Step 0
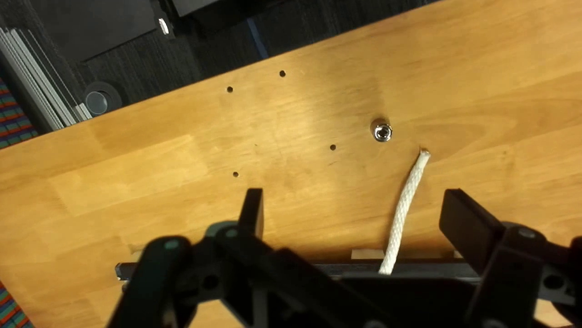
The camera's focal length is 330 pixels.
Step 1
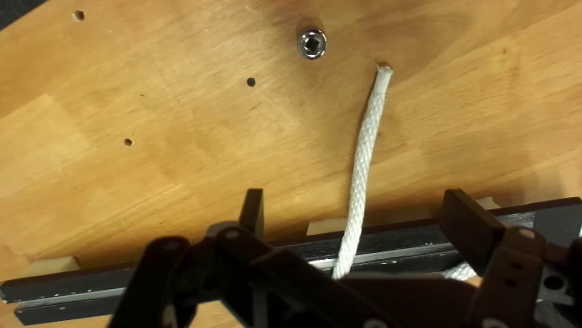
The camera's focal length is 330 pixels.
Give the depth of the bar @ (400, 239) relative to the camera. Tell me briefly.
Its depth is about 0.368m.
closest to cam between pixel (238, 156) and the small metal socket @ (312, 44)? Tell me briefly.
That would be the small metal socket @ (312, 44).
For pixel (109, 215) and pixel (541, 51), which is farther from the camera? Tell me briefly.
Pixel (109, 215) is further.
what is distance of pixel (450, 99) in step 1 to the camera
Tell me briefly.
Depth: 0.356m.
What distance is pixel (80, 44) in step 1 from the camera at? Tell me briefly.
Somewhere near 0.340m.
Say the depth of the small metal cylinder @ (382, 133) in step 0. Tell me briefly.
Looks like 0.475m.
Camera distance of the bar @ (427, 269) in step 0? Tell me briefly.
It's about 0.512m away.
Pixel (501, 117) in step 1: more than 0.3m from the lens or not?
Yes
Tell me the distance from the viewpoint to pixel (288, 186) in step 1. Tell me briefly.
Depth: 0.408m.
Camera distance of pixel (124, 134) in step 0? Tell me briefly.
About 0.525m from the camera.
